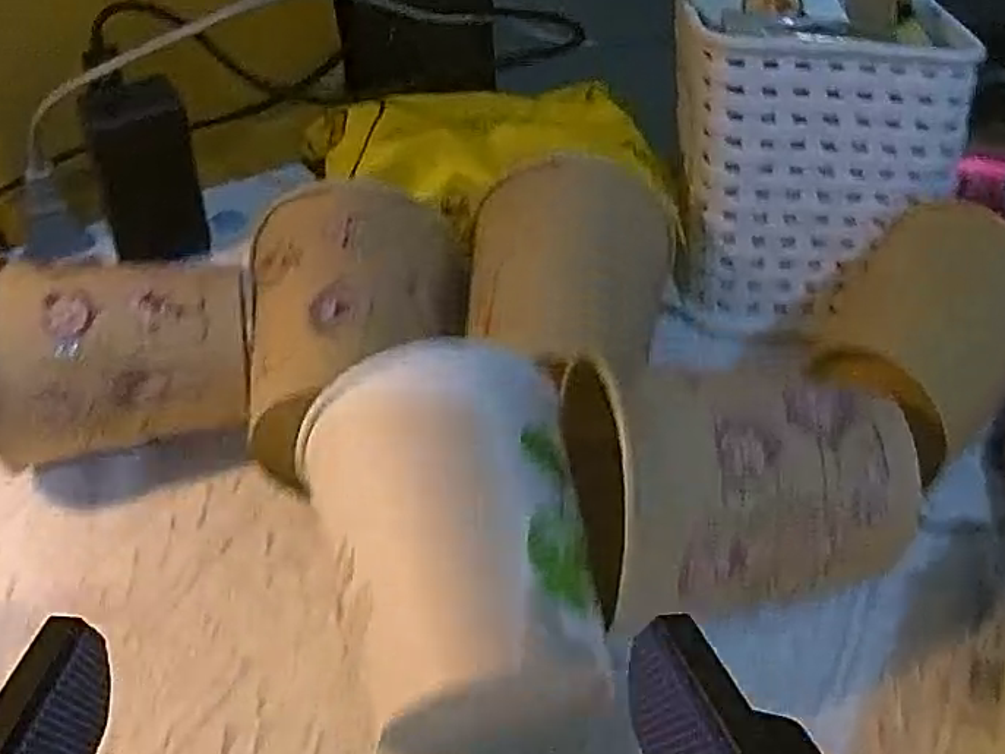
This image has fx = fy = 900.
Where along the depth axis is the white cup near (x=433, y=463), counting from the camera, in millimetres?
~196 millimetres.
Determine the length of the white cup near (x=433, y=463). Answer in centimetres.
~9 centimetres.
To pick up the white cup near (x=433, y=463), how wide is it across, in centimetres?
~5 centimetres.
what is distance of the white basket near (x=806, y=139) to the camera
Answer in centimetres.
~26 centimetres.
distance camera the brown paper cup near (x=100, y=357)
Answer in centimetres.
~26 centimetres.
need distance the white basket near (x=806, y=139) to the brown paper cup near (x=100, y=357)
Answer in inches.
~9 inches.
